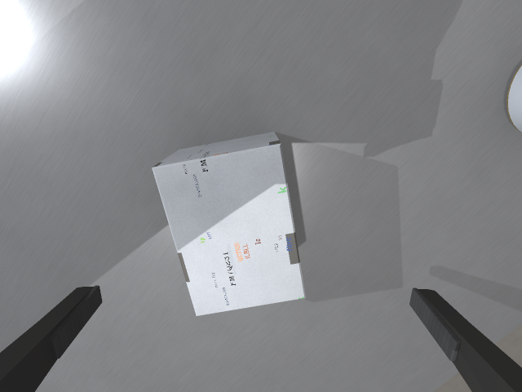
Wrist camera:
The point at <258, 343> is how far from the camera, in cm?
The point at <258, 343> sits about 22.5 centimetres away.
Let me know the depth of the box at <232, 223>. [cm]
Maybe 13.9 centimetres.
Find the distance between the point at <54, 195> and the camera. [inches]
The camera is 7.4 inches from the point at <54, 195>.
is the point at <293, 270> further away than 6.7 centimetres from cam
Yes
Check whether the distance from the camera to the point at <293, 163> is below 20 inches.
Yes
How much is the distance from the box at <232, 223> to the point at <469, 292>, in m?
They're about 0.187 metres apart.
